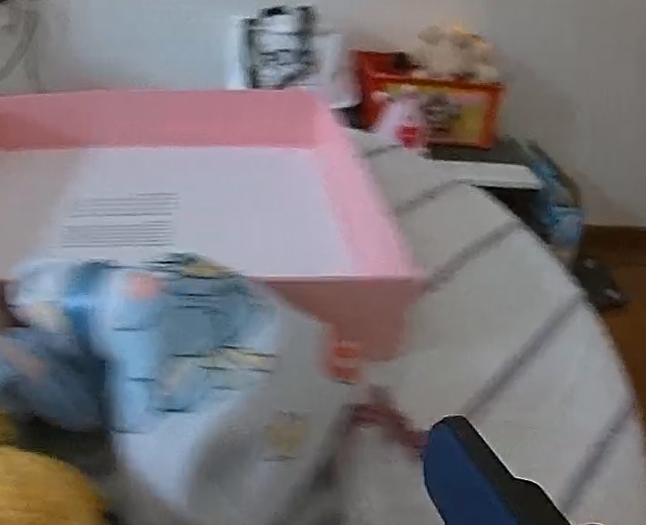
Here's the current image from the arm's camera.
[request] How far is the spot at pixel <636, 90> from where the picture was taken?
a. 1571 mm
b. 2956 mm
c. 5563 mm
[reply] a.
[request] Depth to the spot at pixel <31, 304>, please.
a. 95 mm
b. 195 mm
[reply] b.
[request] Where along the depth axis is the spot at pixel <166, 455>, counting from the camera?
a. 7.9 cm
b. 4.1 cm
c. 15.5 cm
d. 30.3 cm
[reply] c.
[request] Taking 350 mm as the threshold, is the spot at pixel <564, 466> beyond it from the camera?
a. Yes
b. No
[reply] b.
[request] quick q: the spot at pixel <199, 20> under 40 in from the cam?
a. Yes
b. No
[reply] b.
